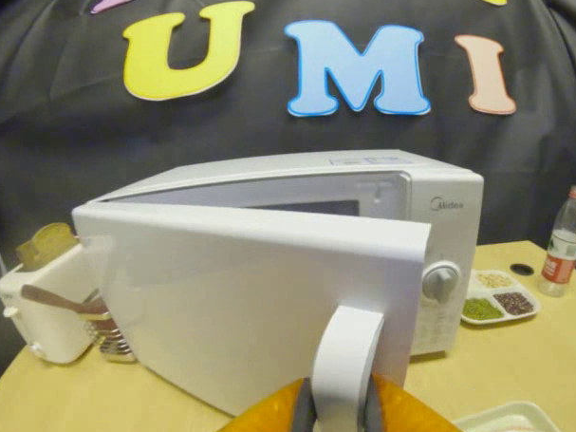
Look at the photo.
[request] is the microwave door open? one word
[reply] Yes
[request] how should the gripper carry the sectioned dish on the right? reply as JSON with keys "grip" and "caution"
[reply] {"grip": "hold it by the rim", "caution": "keep it level and move slowly so the contents don't spill or mix"}
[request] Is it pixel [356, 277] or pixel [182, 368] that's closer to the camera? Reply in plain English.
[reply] Pixel [356, 277], by the look of it.
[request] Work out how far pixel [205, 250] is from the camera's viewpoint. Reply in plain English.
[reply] 6.5 inches from the camera.
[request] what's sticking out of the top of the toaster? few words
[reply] a slice of bread
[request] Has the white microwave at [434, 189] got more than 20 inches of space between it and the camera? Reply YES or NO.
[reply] NO
